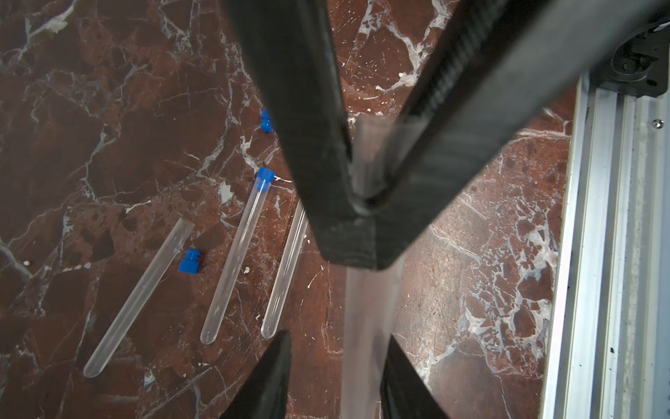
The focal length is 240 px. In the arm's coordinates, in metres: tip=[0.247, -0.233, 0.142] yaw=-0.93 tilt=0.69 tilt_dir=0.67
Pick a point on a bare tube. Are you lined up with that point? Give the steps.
Bare tube: pixel (182, 229)
Where the gripper would land, going straight down: (338, 296)
Error right in the image ≈ -0.151 m
Error up in the image ≈ 0.060 m
Image right, in the arm's axes = (cos(yaw), sin(yaw)) = (cos(-0.93), sin(-0.93)) = (0.598, -0.802)
Image up, in the arm's axes = (-sin(yaw), cos(yaw)) = (0.802, 0.598)
Move = error right × image right + error up × image up = -0.151 × (0.598, -0.802) + 0.060 × (0.802, 0.598) = (-0.042, 0.157) m
Target = tip + move = (0.247, -0.233) + (-0.042, 0.157) = (0.205, -0.076) m
Length of the move = √((-0.042)² + 0.157²) = 0.163 m
Lined up (within 0.02 m)? 0.163 ≥ 0.02, so no
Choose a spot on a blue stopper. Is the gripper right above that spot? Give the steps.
Blue stopper: pixel (189, 264)
Where the gripper would land, going straight down: (338, 296)
Error right in the image ≈ -0.139 m
Error up in the image ≈ 0.030 m
Image right, in the arm's axes = (cos(yaw), sin(yaw)) = (cos(-0.93), sin(-0.93)) = (0.598, -0.802)
Image up, in the arm's axes = (-sin(yaw), cos(yaw)) = (0.802, 0.598)
Move = error right × image right + error up × image up = -0.139 × (0.598, -0.802) + 0.030 × (0.802, 0.598) = (-0.059, 0.129) m
Target = tip + move = (0.247, -0.233) + (-0.059, 0.129) = (0.188, -0.104) m
Length of the move = √((-0.059)² + 0.129²) = 0.142 m
Lined up (within 0.02 m)? 0.142 ≥ 0.02, so no
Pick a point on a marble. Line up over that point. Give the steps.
Marble: pixel (136, 144)
Where the gripper would land, going straight down: (338, 296)
Error right in the image ≈ -0.217 m
Error up in the image ≈ 0.148 m
Image right, in the arm's axes = (cos(yaw), sin(yaw)) = (cos(-0.93), sin(-0.93)) = (0.598, -0.802)
Image up, in the arm's axes = (-sin(yaw), cos(yaw)) = (0.802, 0.598)
Move = error right × image right + error up × image up = -0.217 × (0.598, -0.802) + 0.148 × (0.802, 0.598) = (-0.011, 0.263) m
Target = tip + move = (0.247, -0.233) + (-0.011, 0.263) = (0.236, 0.030) m
Length of the move = √((-0.011)² + 0.263²) = 0.263 m
Lined up already (within 0.02 m)? 0.263 ≥ 0.02, so no
